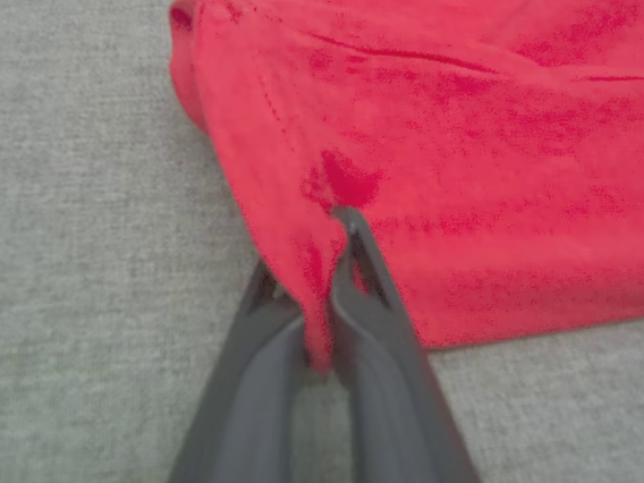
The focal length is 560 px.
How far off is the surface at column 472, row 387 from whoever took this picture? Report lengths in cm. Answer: About 9.8 centimetres
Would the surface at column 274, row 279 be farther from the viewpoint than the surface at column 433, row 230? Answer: No
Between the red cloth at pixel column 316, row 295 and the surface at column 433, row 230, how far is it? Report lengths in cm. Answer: About 3.5 centimetres
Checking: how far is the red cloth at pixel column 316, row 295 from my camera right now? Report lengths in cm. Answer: About 8.6 centimetres
